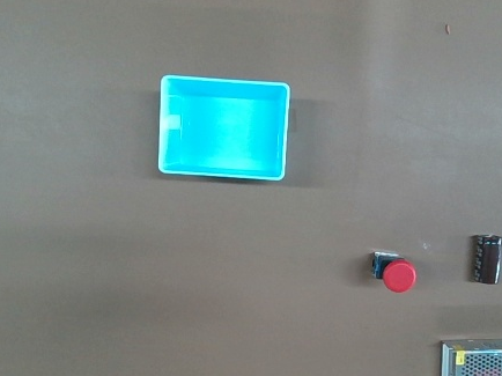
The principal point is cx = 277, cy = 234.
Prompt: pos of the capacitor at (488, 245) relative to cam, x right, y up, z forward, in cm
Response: [27.1, -1.5, 57.2]

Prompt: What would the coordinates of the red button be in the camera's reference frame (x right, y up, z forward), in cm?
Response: [14.1, -4.9, 52.3]

